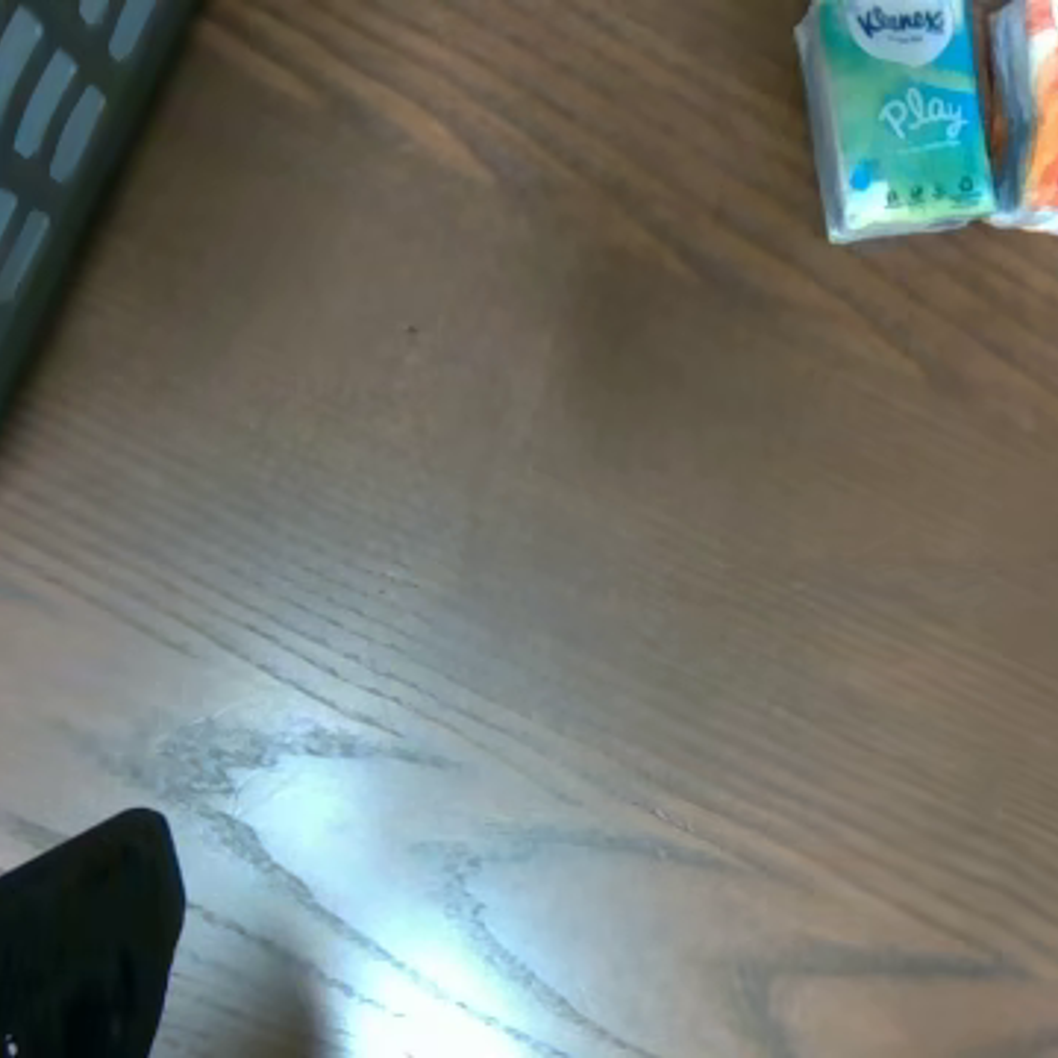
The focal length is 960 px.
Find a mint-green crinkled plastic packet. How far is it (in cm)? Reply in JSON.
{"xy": [891, 63], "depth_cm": 29.9}
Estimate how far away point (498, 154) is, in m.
0.32
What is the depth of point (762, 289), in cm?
32.8
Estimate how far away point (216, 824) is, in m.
0.31
